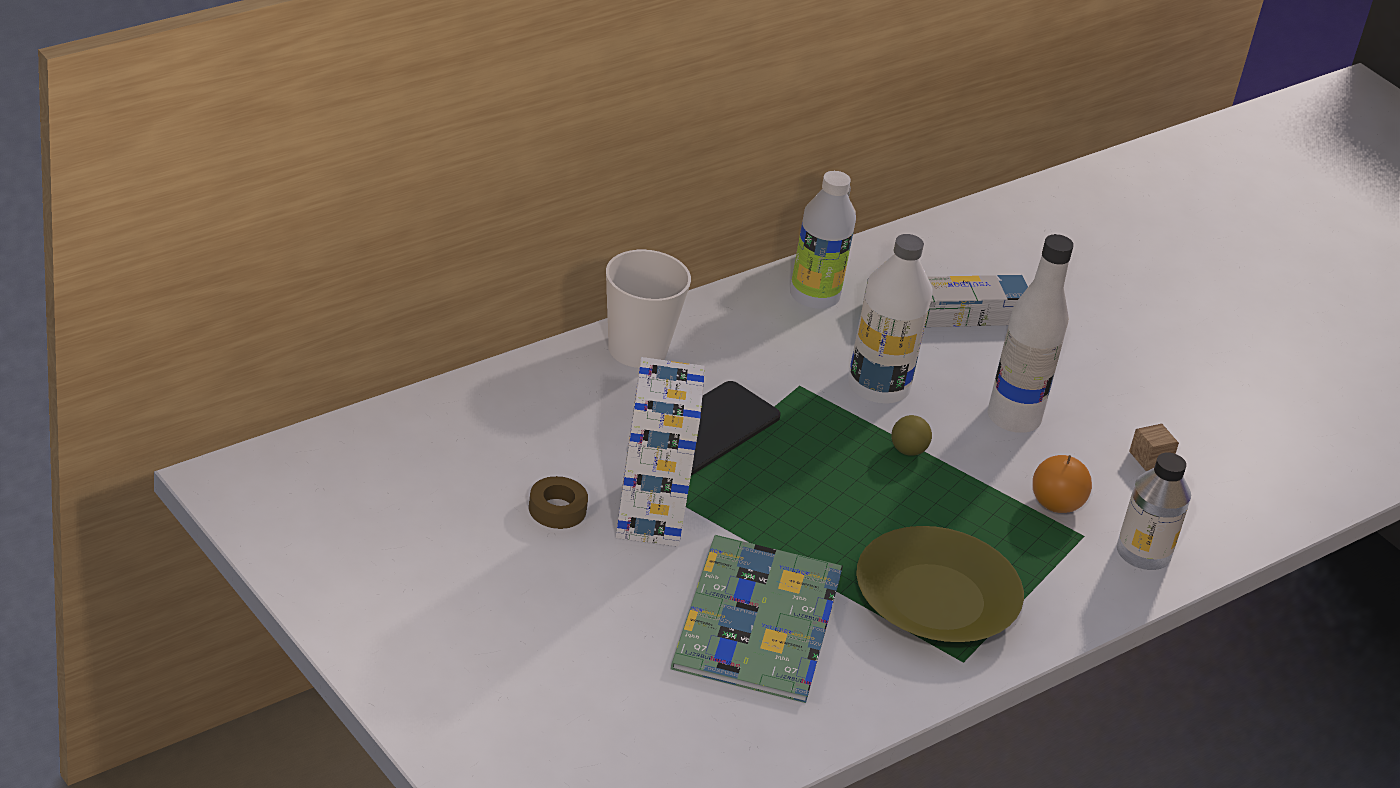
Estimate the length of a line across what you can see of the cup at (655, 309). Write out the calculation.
Actual size ≈ 7.9 cm
Opposite edges: (607, 309), (681, 309)
Size in the image = 681 − 607 = 74 px
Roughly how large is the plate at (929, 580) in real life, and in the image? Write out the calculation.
Actual size ≈ 16.6 cm
Opposite edges: (858, 563), (1022, 604)
Size in the image = √((1022 − 858)² + (604 − 563)²) = 169 px
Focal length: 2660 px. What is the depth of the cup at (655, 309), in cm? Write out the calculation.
Distance = focal length × actual size / size in the image = 2660 × 7.9 / 74 = 284.0 cm
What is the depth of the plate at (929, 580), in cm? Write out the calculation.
Distance = focal length × actual size / size in the image = 2660 × 16.6 / 169 = 261.3 cm
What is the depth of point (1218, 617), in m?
3.641
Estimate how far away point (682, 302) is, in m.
2.832
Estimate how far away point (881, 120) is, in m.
3.359
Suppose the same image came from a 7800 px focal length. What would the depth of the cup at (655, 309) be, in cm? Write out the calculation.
Distance = focal length × actual size / size in the image = 7800 × 7.9 / 74 = 832.7 cm
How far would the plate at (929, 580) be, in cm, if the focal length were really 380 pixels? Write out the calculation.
Distance = focal length × actual size / size in the image = 380 × 16.6 / 169 = 37.3 cm
